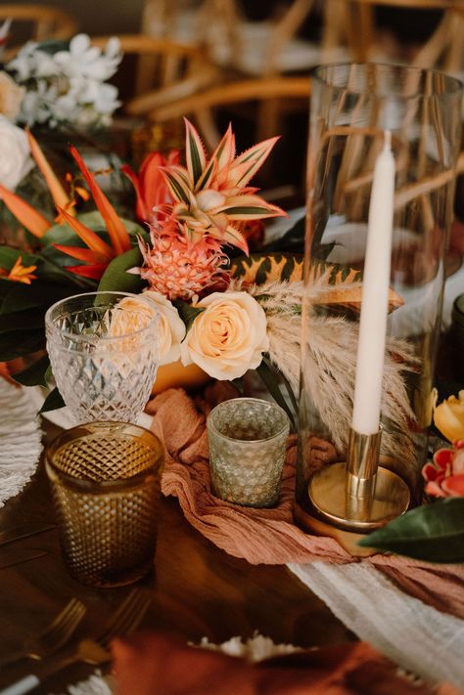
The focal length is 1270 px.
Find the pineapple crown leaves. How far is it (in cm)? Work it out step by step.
Position in the image: (218, 188)
Edge pixels: (186, 119), (245, 252)
Span in pixels = √((245 - 186)² + (252 - 119)²) = 145 px
Real span ≈ 12.0 cm
Depth = focal length × real span / span in pixels = 1270 × 12.0 / 145 = 105.1 cm
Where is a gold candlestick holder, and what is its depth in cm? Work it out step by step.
Position in the image: (353, 495)
Edge pixels: (320, 534), (381, 429)
Span in pixels = √((381 - 320)² + (534 - 429)²) = 121 px
Real span ≈ 9.1 cm
Depth = focal length × real span / span in pixels = 1270 × 9.1 / 121 = 95.5 cm
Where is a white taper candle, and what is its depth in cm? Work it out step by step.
Position in the image: (375, 295)
Edge pixels: (363, 433), (387, 131)
Span in pixels = √((387 - 363)² + (433 - 131)²) = 303 px
Real span ≈ 21.2 cm
Depth = focal length × real span / span in pixels = 1270 × 21.2 / 303 = 88.9 cm
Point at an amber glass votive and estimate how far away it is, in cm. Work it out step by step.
Position in the image: (107, 499)
Edge pixels: (103, 423), (111, 586)
Span in pixels = √((111 - 103)² + (586 - 423)²) = 163 px
Real span ≈ 11.8 cm
Depth = focal length × real span / span in pixels = 1270 × 11.8 / 163 = 91.9 cm
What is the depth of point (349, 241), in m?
0.931
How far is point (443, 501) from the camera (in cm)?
87.9
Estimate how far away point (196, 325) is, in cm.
102.7
